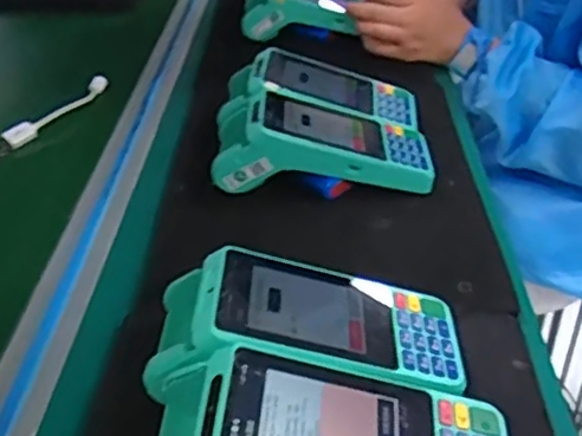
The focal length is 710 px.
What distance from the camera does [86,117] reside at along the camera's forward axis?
76.3cm

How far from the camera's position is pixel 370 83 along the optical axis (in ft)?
2.212

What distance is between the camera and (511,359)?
0.424m

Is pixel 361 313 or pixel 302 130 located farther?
pixel 302 130

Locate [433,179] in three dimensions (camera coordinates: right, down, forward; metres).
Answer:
(0.114, -0.031, 0.571)

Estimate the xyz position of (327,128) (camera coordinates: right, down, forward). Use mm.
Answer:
(29, -73, 579)

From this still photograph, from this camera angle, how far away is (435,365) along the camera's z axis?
1.281ft

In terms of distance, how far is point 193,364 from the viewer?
36.2 centimetres

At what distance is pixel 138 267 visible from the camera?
509 millimetres

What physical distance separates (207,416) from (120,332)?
16.1 centimetres

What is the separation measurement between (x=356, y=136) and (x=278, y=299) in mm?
225

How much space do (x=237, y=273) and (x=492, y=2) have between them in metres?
0.690

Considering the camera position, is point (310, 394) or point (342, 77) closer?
point (310, 394)

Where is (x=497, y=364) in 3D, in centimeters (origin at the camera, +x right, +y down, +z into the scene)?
(12.2, 8.7, 42.1)

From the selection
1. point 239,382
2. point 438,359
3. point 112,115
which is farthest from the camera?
point 112,115

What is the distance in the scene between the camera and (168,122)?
0.697m

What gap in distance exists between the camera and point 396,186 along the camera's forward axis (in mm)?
566

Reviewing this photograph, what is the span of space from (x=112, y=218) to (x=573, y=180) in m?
0.527

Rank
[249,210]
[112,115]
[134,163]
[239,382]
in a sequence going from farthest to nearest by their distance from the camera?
1. [112,115]
2. [134,163]
3. [249,210]
4. [239,382]

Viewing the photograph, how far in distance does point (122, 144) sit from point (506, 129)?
1.380 feet

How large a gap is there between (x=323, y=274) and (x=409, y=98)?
299 millimetres

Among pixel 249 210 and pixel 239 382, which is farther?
pixel 249 210

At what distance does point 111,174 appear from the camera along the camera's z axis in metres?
0.632
